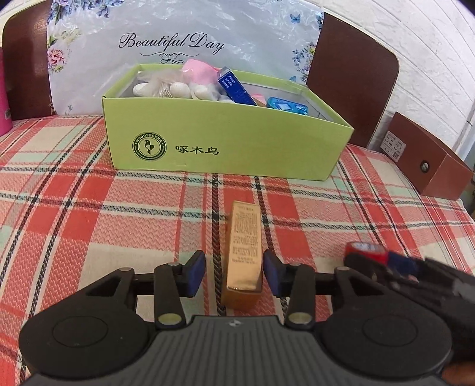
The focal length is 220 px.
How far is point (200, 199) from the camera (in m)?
0.22
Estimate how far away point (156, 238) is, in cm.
17.7
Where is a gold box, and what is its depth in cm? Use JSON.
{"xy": [243, 252], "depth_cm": 13.6}
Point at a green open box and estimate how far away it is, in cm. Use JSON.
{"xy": [226, 139], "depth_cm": 22.0}
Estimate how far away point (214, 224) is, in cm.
20.0
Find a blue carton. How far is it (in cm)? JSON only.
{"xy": [234, 88], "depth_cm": 21.2}
